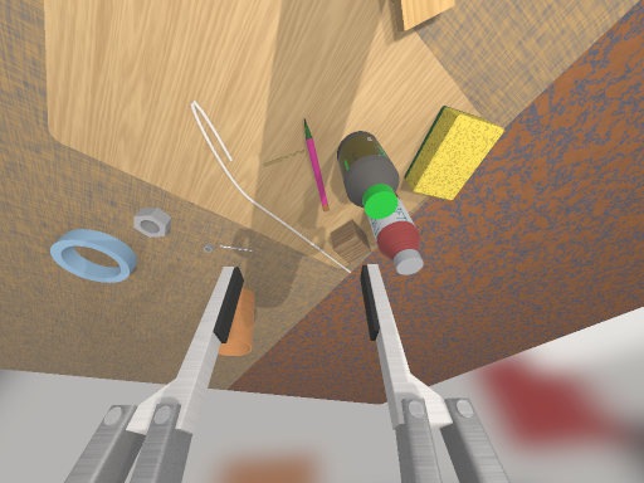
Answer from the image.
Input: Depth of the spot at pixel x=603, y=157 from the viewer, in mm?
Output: 1360 mm
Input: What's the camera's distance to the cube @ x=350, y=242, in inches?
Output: 13.4 in
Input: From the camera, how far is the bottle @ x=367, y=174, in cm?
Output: 21.3 cm
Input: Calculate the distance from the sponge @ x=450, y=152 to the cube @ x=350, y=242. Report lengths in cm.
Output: 16.6 cm
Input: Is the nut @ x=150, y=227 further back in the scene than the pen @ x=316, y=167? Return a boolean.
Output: true
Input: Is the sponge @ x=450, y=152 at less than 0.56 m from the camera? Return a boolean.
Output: true
